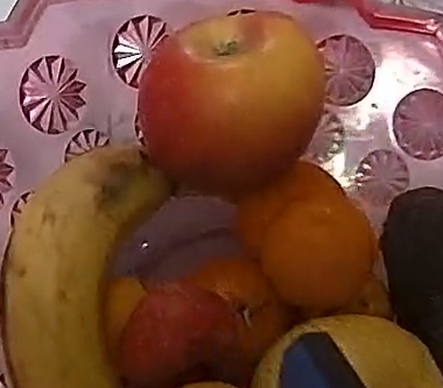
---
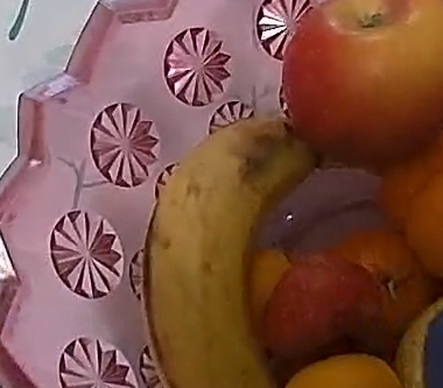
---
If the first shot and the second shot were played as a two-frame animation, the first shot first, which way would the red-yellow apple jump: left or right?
right
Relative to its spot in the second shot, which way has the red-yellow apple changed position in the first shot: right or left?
left
